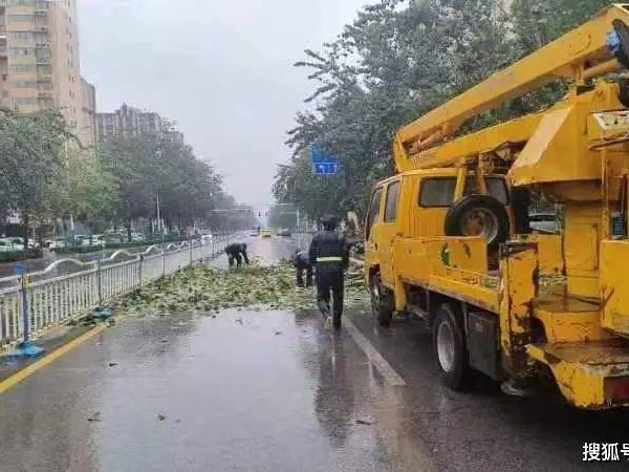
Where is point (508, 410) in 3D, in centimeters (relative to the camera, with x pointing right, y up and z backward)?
(162, -145, -581)

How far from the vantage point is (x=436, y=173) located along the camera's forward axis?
866cm

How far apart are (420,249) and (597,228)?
89.5 inches

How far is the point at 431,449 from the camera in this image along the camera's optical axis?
16.0 feet

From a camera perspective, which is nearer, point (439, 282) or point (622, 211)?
point (622, 211)

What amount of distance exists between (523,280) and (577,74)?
2240mm

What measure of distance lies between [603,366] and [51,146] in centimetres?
3702

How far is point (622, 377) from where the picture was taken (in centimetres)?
410

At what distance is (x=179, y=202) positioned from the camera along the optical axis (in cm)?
6806

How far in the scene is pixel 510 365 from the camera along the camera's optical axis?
5.01 metres

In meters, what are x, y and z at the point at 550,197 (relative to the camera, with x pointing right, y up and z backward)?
(1.95, 0.32, -5.76)

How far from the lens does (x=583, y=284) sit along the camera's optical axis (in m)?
5.50

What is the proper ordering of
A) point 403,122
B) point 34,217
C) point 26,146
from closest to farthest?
point 403,122 < point 26,146 < point 34,217

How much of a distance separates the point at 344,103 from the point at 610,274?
17.9 m

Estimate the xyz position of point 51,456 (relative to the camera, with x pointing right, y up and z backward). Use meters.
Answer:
(-1.83, -1.54, -4.90)

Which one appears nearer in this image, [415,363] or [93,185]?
[415,363]

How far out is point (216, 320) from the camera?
11906 mm

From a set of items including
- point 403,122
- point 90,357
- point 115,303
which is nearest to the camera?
point 90,357

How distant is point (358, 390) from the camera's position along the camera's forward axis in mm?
6645

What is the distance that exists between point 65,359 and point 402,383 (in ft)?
13.7

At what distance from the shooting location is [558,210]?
22.0 ft

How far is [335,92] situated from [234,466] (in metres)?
18.8

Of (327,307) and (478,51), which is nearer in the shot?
(327,307)
